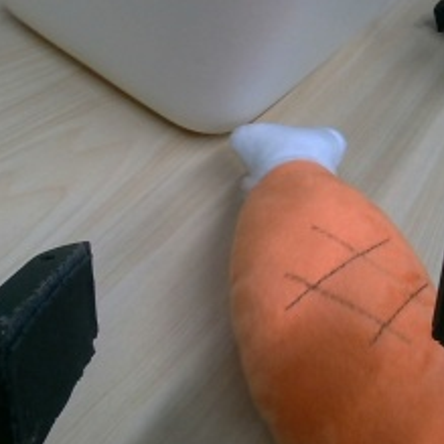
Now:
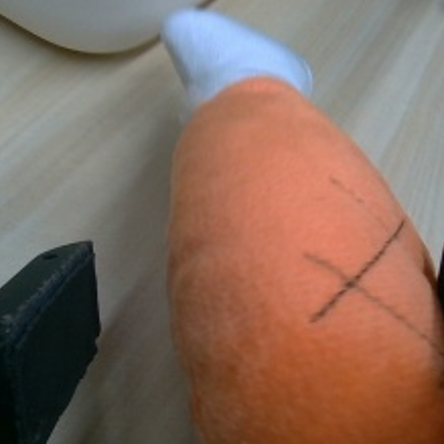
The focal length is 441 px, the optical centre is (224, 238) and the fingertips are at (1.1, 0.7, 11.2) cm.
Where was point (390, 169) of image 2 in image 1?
[413, 222]
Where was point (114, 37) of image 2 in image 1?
[217, 123]
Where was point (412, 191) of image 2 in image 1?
[430, 240]
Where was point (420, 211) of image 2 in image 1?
[436, 255]
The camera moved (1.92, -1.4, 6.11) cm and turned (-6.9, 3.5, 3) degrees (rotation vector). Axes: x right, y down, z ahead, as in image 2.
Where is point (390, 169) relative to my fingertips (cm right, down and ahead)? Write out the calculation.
Same point in image 1: (413, 222)
Lens distortion: small
Without the rotation = (413, 222) rotated by (6.9, -3.5, -3) degrees = (382, 160)
Parallax in y = 160 - 169 = -9 px, too small to triangulate
Depth: about 16.8 cm
Right of the camera = (x - centre x) * depth / focal length = (390 - 224) * 16.8 / 441 = 6.3 cm
Down from the camera = (y - centre y) * depth / focal length = (169 - 238) * 16.8 / 441 = -2.6 cm
From the fingertips = (right, down, depth) - fingertips = (6.3, -2.6, 16.8) - (1.1, 0.7, 11.2) = (5.2, -3.3, 5.6) cm
Between the fingers? no
